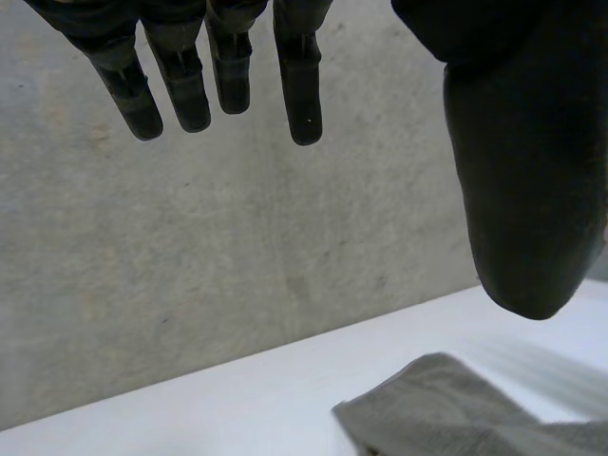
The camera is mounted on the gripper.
need distance the towel at pixel (447, 413) to the point at (380, 415) -> 8.0 centimetres.
distance from camera to the towel at pixel (447, 413)? -> 44.5 centimetres.
Compared with the point at (155, 77), is the point at (380, 415) farther from the camera? (Y/N) -> N.
Give the depth of the point at (380, 157) relative to the camera. -> 73.9 centimetres.
Let me know the depth of the point at (41, 306). -> 55.1 centimetres.
Camera-to-point at (123, 205) range? -> 58.0 centimetres.
What's the z-distance of the point at (263, 372) from the camera? -> 60.6 centimetres.
